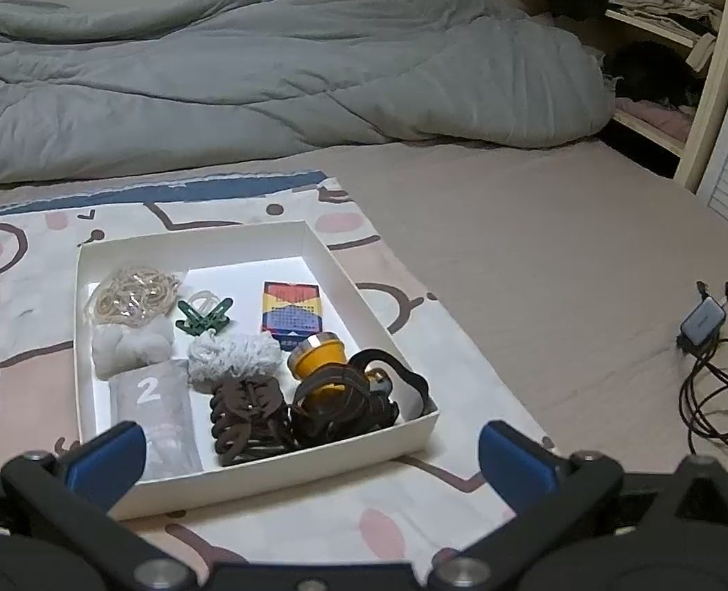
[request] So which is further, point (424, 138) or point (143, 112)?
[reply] point (424, 138)
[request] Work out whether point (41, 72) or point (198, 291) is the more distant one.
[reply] point (41, 72)
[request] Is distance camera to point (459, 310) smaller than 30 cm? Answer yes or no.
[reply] No
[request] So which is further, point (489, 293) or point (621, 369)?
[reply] point (489, 293)
